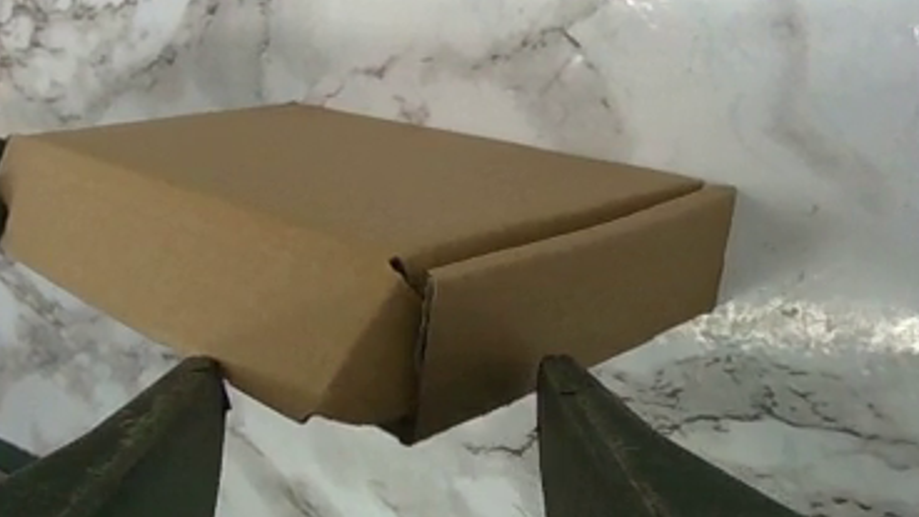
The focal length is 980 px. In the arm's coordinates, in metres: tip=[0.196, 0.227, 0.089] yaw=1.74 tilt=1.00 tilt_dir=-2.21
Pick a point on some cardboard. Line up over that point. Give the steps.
Cardboard: pixel (375, 273)
Spot straight below the gripper: (378, 381)
Gap right in the picture ≈ 0.009 m
Gap up in the picture ≈ 0.020 m
Picture right, in the arm's axes = (cos(yaw), sin(yaw)) = (cos(1.74), sin(1.74)) = (-0.168, 0.986)
Picture up, in the arm's axes = (-sin(yaw), cos(yaw)) = (-0.986, -0.168)
Move = gap right · picture right + gap up · picture up = 0.009 · (-0.168, 0.986) + 0.020 · (-0.986, -0.168) = (-0.021, 0.006) m
Goal = tip + move = (0.196, 0.227) + (-0.021, 0.006) = (0.175, 0.233) m
Length of the move = √((-0.021)² + 0.006²) = 0.022 m
Already lined up (within 0.02 m)? 0.022 ≥ 0.02, so no
